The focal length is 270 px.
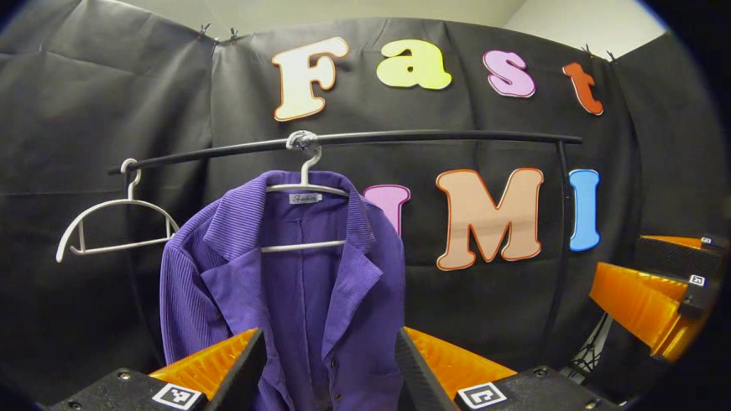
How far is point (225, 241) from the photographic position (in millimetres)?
276

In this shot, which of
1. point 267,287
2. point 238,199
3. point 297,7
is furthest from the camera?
point 297,7

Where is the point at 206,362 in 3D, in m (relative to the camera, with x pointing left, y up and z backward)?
(0.069, -0.082, -0.086)

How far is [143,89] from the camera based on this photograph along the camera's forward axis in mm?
482

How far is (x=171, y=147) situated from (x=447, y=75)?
0.849 metres

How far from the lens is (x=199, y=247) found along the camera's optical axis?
266 mm

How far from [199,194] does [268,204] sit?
19.97 inches

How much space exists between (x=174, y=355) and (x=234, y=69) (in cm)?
100.9

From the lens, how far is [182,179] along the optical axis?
2.087 feet

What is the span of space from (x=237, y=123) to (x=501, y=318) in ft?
3.523

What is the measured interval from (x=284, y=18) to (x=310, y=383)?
4.437 ft

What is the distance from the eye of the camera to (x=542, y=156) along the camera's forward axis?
67.2 centimetres

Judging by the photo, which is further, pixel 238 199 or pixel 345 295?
pixel 345 295

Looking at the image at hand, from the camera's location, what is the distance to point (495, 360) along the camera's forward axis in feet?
2.128

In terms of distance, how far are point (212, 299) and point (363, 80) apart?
2.448 feet

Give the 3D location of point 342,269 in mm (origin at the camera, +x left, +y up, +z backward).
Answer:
(34, -111, -396)

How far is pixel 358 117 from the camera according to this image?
2.357 feet

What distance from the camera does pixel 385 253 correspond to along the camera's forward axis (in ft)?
1.462

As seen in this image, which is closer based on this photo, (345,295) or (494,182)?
(345,295)

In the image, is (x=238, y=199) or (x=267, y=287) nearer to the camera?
(x=238, y=199)

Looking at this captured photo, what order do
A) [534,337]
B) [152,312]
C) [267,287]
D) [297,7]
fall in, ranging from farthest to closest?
[297,7] → [534,337] → [152,312] → [267,287]

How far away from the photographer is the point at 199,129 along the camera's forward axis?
71.0 cm

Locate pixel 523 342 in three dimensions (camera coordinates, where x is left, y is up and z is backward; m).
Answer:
(-0.518, -0.479, -0.635)
